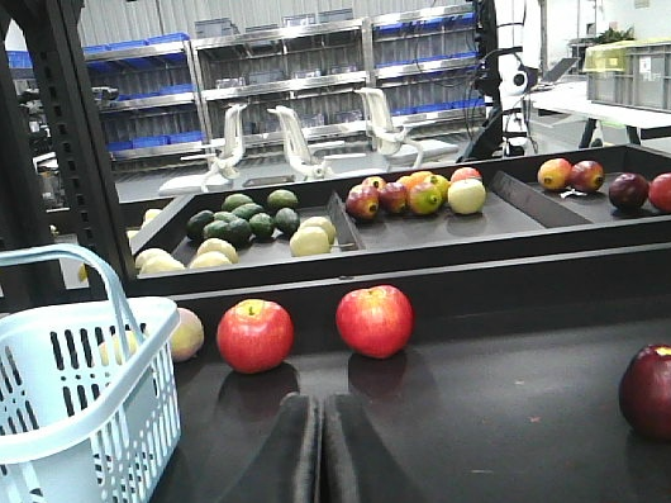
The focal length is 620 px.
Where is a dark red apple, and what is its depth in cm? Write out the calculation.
Position in the image: (666, 387)
Edge pixels: (666, 345), (666, 440)
Size in pixels = 440 - 345 = 95 px
Physical size ≈ 8.3 cm
Distance = focal length * physical size / size in pixels = 620 * 8.3 / 95 = 54.2 cm
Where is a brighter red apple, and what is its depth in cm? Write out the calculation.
Position in the image: (374, 316)
Edge pixels: (336, 321), (413, 321)
Size in pixels = 413 - 336 = 77 px
Physical size ≈ 9.8 cm
Distance = focal length * physical size / size in pixels = 620 * 9.8 / 77 = 78.9 cm
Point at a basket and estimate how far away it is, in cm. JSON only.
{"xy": [50, 430], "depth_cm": 41.5}
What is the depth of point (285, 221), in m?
1.409
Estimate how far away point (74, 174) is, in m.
0.882
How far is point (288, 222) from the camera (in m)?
1.406
